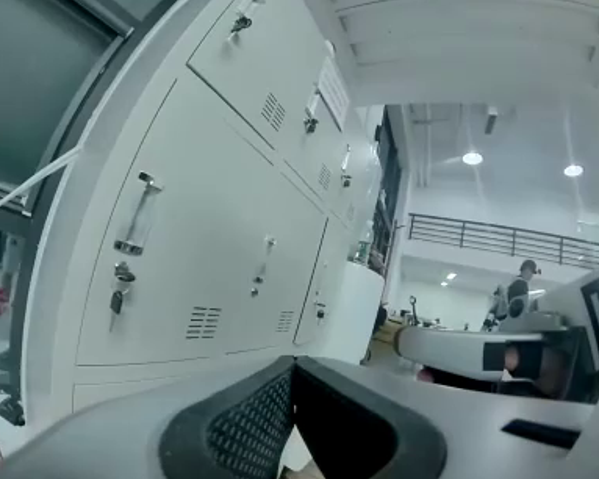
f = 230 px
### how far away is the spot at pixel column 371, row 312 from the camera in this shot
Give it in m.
1.261

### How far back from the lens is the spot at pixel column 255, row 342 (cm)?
53.7

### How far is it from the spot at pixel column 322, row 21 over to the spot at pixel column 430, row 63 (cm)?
83.6

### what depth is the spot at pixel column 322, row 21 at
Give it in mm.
1208

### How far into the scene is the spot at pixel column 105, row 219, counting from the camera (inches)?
9.4

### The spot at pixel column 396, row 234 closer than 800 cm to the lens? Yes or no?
yes

